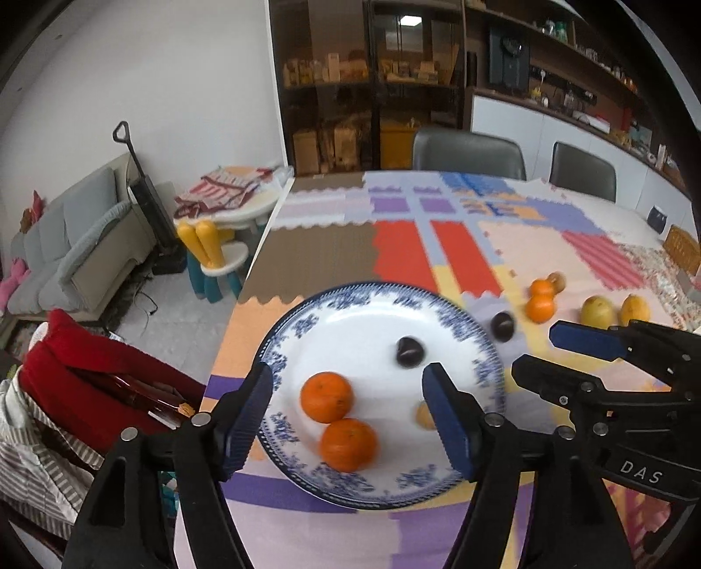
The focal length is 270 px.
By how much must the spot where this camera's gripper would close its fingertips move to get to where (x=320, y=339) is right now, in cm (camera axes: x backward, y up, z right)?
(-12.6, -0.5, -2.6)

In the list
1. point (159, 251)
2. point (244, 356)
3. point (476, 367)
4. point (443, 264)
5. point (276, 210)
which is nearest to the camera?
point (476, 367)

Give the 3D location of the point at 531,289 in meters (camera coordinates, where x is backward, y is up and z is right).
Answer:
(-0.277, 0.010, 0.227)

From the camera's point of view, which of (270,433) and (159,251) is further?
(159,251)

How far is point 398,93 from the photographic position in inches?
40.61

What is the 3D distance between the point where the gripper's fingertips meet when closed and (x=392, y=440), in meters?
0.10

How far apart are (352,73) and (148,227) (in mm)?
1695

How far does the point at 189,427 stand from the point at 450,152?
30.52 inches

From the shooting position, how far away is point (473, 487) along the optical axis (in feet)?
0.49

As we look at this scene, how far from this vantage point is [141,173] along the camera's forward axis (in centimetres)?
123.8

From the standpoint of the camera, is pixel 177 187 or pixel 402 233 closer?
pixel 402 233

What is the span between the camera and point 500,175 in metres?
0.63

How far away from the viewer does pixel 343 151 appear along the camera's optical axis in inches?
48.04

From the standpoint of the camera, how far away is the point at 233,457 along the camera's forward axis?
6.8cm

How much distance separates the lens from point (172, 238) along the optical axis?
1586 millimetres

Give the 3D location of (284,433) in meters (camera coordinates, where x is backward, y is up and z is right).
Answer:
(-0.186, -0.105, -0.049)

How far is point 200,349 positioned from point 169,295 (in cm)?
58.1

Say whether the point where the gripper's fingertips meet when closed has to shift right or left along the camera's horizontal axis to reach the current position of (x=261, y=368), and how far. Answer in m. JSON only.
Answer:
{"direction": "left", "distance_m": 0.037}

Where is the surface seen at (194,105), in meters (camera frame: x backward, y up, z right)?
(-1.106, 1.152, -0.913)

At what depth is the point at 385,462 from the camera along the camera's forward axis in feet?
0.56

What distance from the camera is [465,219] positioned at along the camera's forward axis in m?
0.42

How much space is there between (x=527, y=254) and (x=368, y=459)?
0.38m

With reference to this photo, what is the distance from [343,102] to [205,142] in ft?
2.92

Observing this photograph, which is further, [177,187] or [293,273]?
[177,187]

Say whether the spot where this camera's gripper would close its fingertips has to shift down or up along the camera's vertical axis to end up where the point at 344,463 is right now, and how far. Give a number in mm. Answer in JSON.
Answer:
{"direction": "down", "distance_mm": 73}

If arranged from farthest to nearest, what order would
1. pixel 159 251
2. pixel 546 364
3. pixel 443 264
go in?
pixel 159 251, pixel 443 264, pixel 546 364

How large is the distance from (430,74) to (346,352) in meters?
1.35
